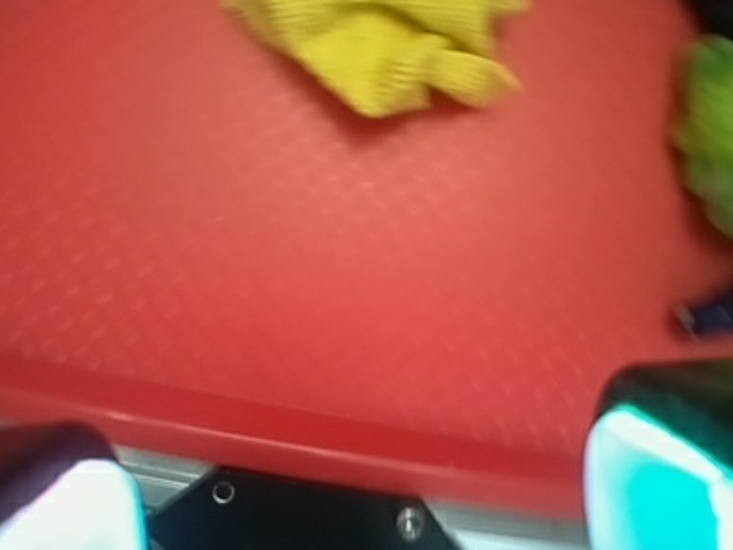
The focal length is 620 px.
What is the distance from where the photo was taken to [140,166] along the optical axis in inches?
8.40

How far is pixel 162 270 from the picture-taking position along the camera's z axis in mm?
213

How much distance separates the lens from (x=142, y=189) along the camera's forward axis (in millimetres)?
213

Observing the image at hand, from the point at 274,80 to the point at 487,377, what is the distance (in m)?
0.130

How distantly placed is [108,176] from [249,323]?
7.1 cm

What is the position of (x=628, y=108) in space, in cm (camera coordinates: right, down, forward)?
(9.9, -6.3, 22.9)

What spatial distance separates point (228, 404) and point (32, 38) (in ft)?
0.477

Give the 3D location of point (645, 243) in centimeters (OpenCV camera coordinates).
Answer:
(10.4, -1.1, 22.9)

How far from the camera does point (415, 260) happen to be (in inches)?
8.70

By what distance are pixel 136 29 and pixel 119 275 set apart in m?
0.088

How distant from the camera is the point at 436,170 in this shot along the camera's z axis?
0.222m

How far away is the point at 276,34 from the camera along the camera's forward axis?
0.215m

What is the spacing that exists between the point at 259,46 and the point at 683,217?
0.558 feet

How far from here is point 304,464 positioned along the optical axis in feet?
0.651

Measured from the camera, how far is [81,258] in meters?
0.210

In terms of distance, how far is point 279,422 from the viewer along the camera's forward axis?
20.8cm

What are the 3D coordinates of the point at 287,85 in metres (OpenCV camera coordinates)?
(-0.028, -0.067, 0.219)

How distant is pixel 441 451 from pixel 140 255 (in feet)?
0.401
